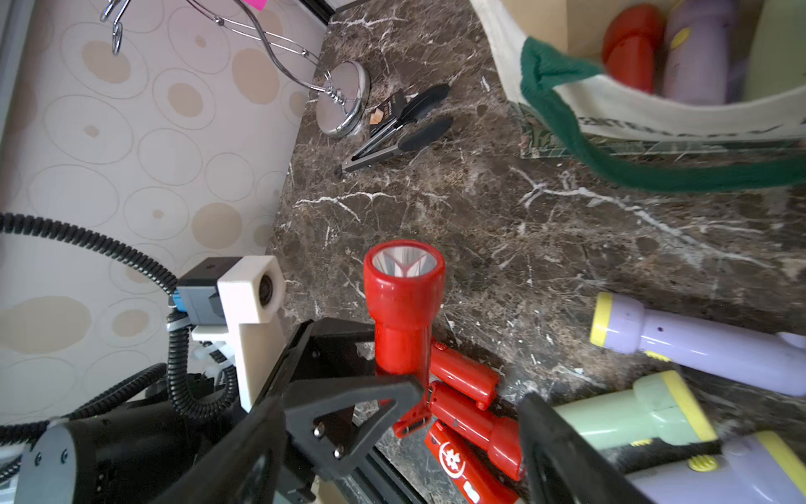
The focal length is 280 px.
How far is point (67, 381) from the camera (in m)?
0.55
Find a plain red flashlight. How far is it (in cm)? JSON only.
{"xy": [404, 265], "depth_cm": 16.3}
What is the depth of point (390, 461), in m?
0.40
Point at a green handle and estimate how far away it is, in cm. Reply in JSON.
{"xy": [550, 69], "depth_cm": 12.5}
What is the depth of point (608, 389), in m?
0.27
